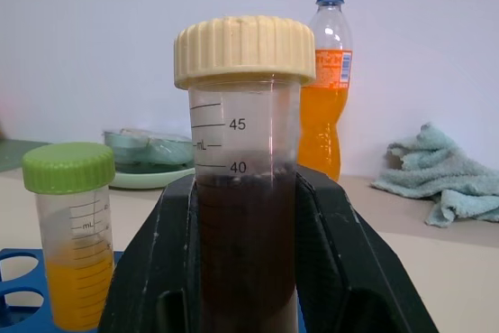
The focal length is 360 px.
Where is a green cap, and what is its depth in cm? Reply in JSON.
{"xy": [68, 168], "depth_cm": 12.9}
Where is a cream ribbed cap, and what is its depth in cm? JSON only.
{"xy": [245, 52], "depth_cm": 7.3}
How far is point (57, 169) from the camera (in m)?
0.128
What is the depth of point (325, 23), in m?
0.413
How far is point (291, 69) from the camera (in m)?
0.076
